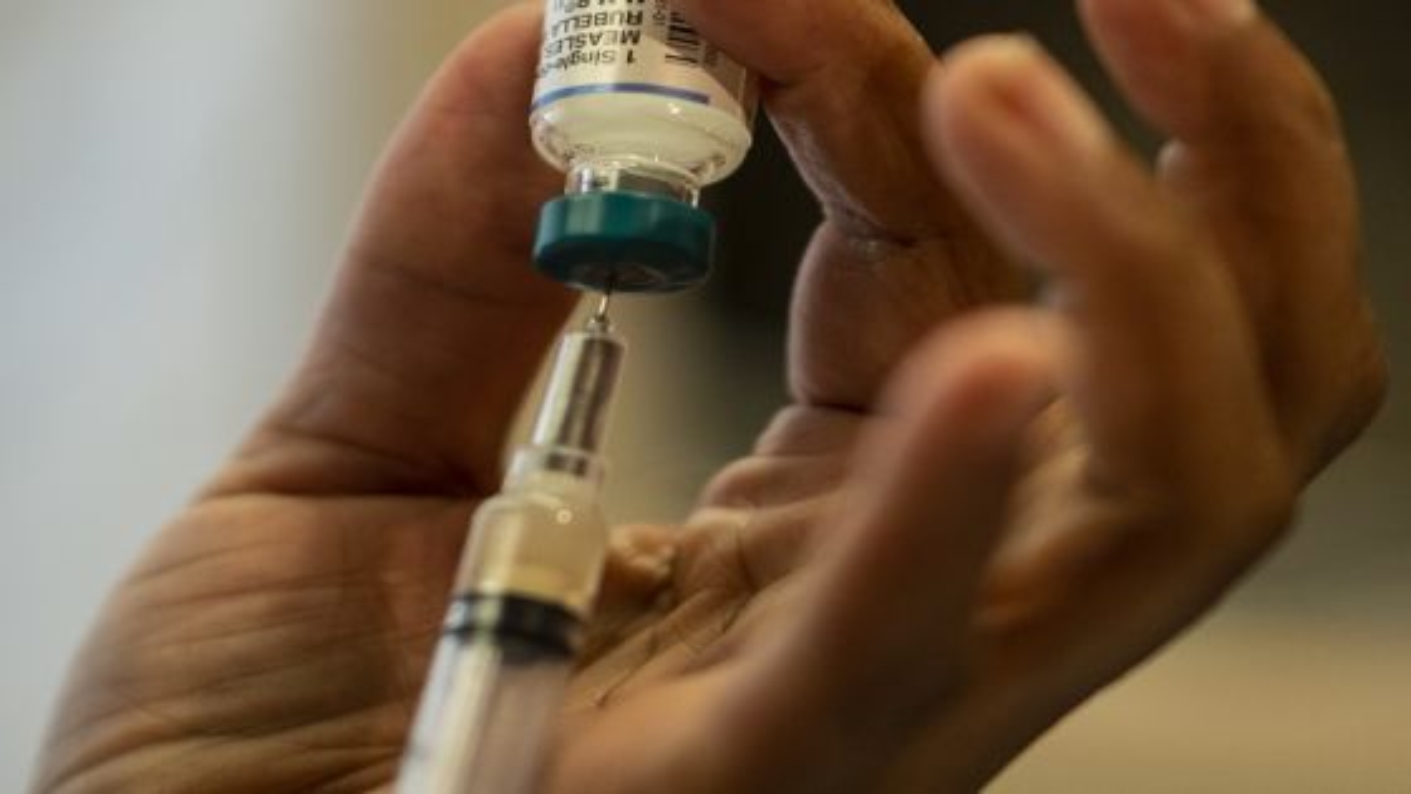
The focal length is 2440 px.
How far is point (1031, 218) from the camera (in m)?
0.15
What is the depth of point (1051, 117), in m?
0.15
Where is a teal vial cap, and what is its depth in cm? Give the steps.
Position in the image: (626, 243)
Opposite edges: (535, 238), (714, 245)
Size in pixels = sqrt((714 - 535)^2 + (245 - 238)^2) = 179 px
Real size ≈ 1.4 cm
Depth = focal length * real size / size in pixels = 2440 * 1.4 / 179 = 19.1 cm
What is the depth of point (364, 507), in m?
0.23
